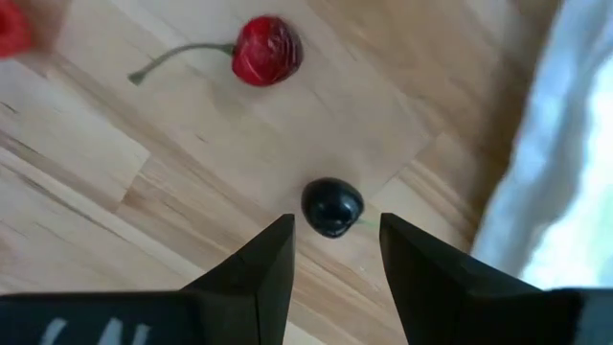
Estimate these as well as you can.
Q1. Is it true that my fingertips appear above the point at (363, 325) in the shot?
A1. Yes.

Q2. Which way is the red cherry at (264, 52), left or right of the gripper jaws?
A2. Left.

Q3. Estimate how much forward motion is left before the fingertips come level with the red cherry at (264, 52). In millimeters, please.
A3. 12 mm.

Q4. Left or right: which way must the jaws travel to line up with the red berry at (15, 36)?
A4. Left.

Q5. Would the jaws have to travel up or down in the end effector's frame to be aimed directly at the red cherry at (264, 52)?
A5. Up.

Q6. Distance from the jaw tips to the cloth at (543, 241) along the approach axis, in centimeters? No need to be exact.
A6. 1 cm.

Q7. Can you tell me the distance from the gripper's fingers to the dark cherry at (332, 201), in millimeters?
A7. 15 mm.

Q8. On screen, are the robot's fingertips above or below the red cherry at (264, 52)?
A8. Below.

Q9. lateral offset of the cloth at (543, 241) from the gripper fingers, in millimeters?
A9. 81 mm right.

